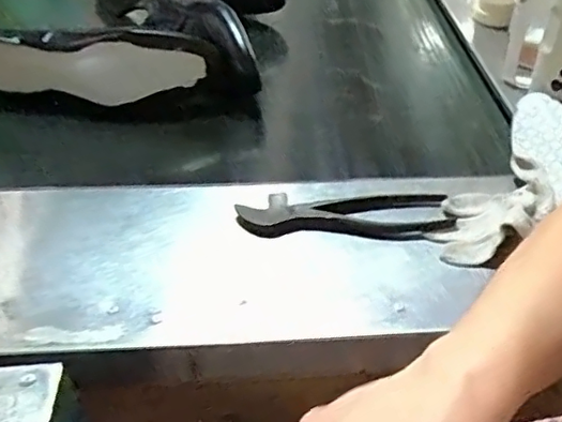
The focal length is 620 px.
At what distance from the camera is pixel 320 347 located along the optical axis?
1.554 feet

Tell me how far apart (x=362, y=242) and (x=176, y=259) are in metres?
0.162

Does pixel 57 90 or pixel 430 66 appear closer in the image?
pixel 57 90

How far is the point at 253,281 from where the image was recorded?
1.717 ft

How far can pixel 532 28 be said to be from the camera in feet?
2.337

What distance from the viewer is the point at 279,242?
55.3 centimetres

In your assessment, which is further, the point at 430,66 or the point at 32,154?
the point at 430,66

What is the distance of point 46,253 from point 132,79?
0.929 feet

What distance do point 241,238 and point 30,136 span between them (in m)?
0.386

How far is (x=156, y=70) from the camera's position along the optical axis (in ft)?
2.539

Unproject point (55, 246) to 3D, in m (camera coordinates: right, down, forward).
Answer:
(-0.192, 0.031, 0.566)

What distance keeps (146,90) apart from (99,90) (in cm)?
5.8

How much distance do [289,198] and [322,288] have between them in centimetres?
10.8

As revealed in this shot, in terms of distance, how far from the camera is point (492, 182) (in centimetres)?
61.0

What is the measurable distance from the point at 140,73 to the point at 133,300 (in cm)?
35.4

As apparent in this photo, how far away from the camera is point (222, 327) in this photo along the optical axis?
48.6 cm

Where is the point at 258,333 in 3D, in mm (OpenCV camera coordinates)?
(-16, 93, 477)

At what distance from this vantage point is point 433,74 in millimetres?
1429

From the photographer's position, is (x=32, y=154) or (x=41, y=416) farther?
(x=32, y=154)

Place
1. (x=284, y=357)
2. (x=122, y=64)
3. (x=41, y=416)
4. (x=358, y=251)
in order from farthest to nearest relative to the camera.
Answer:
(x=122, y=64) → (x=358, y=251) → (x=284, y=357) → (x=41, y=416)

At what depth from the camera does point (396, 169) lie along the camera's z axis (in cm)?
146.7

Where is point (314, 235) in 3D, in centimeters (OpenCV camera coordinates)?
(3.0, 2.2, 55.7)

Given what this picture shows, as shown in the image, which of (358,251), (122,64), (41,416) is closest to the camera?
(41,416)
